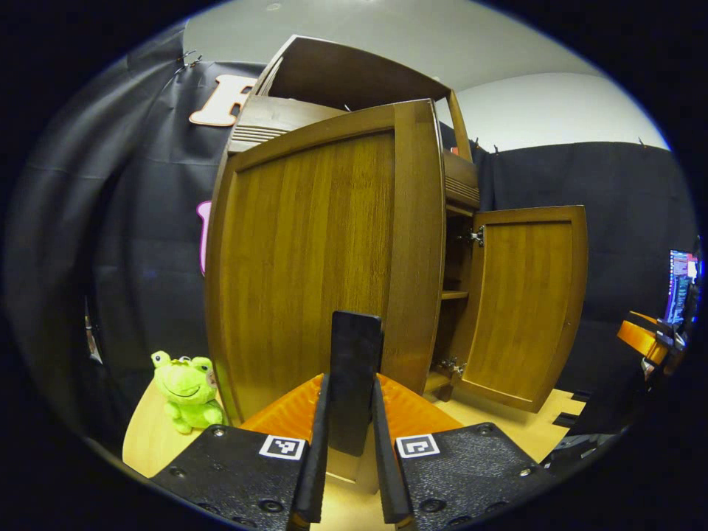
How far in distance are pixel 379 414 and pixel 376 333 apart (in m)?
0.048

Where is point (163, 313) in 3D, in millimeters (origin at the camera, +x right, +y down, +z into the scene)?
(-576, 163, 528)

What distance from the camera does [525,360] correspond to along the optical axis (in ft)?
1.225

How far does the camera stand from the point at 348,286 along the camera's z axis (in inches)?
6.77

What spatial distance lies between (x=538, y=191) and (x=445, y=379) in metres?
1.301

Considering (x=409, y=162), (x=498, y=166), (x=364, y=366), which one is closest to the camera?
(x=364, y=366)

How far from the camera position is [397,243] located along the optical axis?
0.154 metres

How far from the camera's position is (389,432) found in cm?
7.1

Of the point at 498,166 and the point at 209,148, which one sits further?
the point at 498,166

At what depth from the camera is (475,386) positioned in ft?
1.539

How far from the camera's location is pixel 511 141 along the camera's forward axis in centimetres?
97.9

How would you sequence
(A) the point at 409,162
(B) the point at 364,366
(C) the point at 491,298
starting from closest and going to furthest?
(B) the point at 364,366, (A) the point at 409,162, (C) the point at 491,298

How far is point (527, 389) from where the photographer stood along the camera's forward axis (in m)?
0.343

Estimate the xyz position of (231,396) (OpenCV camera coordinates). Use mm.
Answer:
(-183, 224, 269)

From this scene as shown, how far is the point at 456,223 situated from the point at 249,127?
0.525 m

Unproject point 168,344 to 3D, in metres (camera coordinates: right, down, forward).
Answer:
(-0.582, 0.281, 0.532)

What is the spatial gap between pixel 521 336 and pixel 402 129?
500 mm

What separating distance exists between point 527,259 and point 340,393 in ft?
1.574

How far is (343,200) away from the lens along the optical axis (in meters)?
0.177

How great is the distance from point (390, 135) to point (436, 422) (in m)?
0.205

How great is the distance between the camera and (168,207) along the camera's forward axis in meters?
0.522

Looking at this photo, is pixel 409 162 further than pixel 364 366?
Yes

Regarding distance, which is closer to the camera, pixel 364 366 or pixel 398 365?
pixel 364 366
